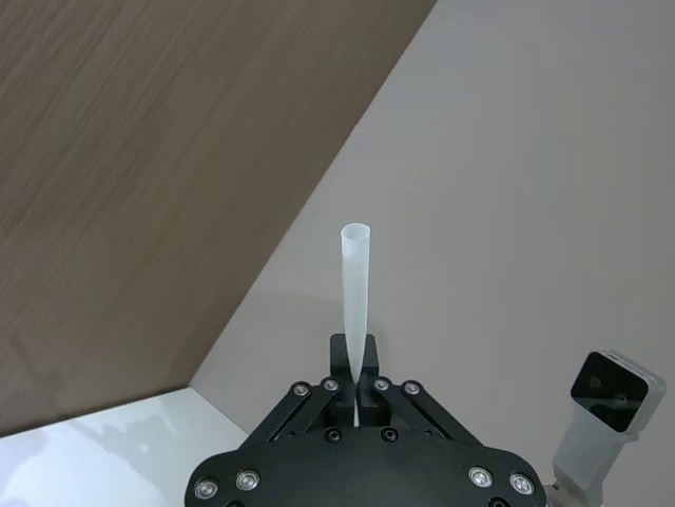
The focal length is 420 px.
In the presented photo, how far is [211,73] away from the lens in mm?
367

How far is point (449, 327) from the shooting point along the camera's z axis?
1.953 ft

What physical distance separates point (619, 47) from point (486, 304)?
37.6cm

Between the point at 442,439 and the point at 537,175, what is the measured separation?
0.521 meters

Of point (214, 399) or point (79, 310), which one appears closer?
point (79, 310)

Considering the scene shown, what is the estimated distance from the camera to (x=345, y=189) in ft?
2.155

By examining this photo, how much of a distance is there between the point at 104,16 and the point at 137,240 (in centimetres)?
20.7

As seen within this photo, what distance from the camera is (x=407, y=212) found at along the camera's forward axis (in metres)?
0.622

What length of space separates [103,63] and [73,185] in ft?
0.307

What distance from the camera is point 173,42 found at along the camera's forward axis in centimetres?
31.7

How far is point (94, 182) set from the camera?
327mm

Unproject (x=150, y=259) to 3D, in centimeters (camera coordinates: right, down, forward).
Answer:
(-19.9, 0.4, 44.3)

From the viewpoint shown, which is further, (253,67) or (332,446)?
(253,67)

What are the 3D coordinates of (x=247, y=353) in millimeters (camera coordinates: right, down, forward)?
(-150, 164, 698)

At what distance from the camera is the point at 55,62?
9.97 inches

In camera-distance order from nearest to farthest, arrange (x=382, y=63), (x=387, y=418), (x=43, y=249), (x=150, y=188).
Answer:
(x=387, y=418)
(x=43, y=249)
(x=150, y=188)
(x=382, y=63)

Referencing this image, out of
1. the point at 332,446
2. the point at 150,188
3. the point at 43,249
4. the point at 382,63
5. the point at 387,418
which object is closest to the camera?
the point at 332,446

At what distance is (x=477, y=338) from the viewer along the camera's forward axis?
583 mm

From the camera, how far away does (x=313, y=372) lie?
0.667 metres

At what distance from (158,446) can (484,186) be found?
1.814 ft

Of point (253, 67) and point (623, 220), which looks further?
point (623, 220)

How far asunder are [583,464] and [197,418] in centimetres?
52.1

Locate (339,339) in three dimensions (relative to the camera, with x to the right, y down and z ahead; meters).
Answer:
(0.001, 0.034, 0.168)
